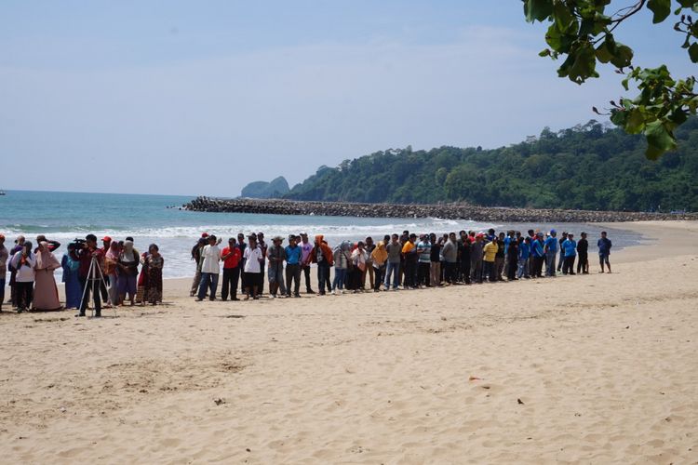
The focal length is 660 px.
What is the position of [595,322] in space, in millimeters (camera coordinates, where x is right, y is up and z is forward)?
(4015, -1465, 10844)

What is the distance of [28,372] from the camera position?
7957mm

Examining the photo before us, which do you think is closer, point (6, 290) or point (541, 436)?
point (541, 436)

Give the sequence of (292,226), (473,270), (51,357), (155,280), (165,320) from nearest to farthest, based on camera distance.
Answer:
(51,357), (165,320), (155,280), (473,270), (292,226)

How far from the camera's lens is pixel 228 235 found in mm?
42531

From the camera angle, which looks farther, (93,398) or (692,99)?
(93,398)

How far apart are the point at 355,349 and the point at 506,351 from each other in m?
2.03

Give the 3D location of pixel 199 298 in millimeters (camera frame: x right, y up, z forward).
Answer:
(-3300, -1470, 14688)

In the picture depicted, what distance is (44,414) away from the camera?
653 cm

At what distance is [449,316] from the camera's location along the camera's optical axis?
12266 mm

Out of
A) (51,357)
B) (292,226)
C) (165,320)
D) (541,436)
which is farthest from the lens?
(292,226)

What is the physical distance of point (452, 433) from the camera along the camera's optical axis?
19.1 feet

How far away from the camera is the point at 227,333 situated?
1052cm

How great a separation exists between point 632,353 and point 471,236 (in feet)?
35.8

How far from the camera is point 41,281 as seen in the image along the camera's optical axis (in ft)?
42.5

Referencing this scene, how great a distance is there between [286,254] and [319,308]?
2569mm

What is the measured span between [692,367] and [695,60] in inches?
226

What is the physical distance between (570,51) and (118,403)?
18.9 ft

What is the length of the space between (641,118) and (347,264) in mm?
13955

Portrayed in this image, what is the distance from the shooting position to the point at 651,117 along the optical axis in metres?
3.00

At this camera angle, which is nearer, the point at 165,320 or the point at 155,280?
the point at 165,320

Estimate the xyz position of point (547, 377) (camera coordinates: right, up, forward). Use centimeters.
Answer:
(221, -161, 739)

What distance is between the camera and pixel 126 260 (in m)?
13.4
